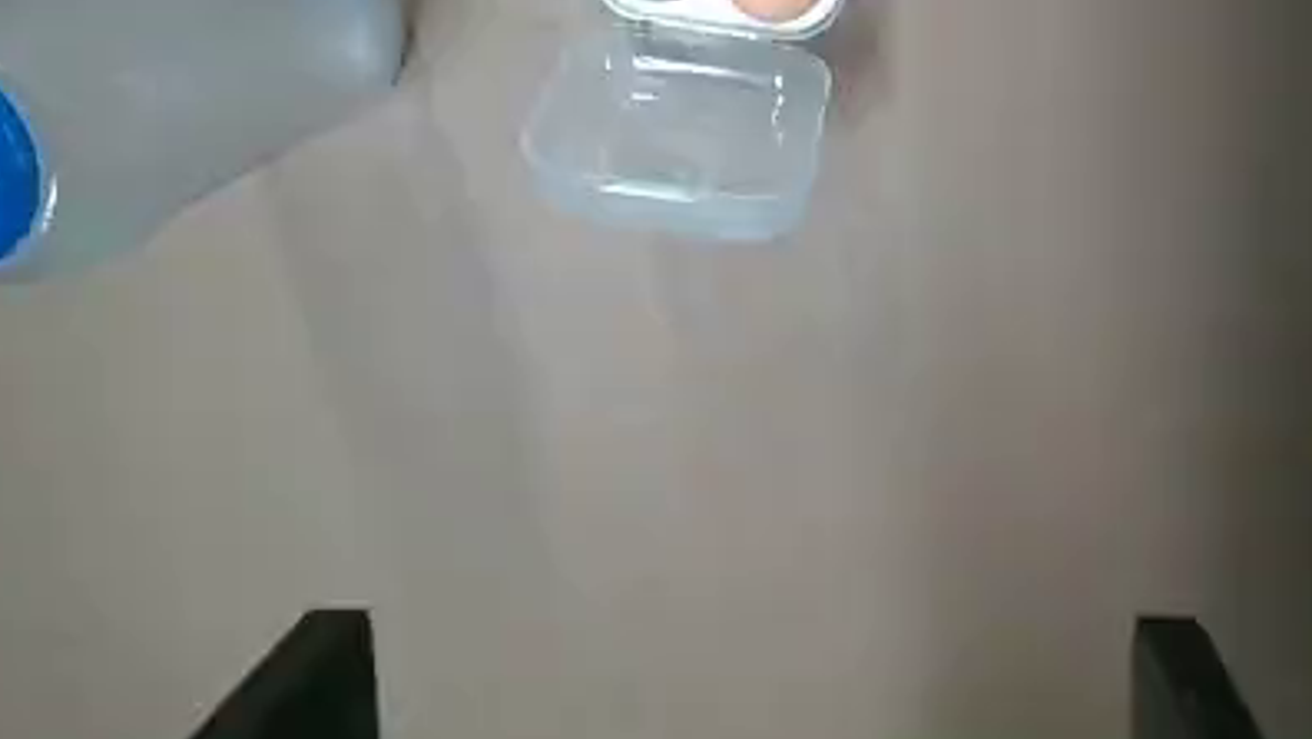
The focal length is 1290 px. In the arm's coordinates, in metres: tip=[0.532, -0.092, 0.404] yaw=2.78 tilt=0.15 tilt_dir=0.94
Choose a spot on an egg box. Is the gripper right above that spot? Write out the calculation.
Egg box: pixel (680, 117)
Spot straight below the gripper: (866, 75)
Gap right in the picture: about -0.066 m
Gap up in the picture: about -0.003 m
Picture right, in the arm's axes = (cos(yaw), sin(yaw)) = (cos(2.78), sin(2.78)) = (-0.935, 0.354)
Picture up, in the arm's axes = (-sin(yaw), cos(yaw)) = (-0.354, -0.935)
Move = gap right * picture right + gap up * picture up = -0.066 * (-0.935, 0.354) + (-0.003) * (-0.354, -0.935) = (0.063, -0.021) m
Goal = tip + move = (0.532, -0.092) + (0.063, -0.021) = (0.595, -0.113) m
Distance to move = sqrt(0.063^2 + (-0.021)^2) = 0.066 m
Lined up (within 0.02 m)? 0.066 >= 0.02, so no
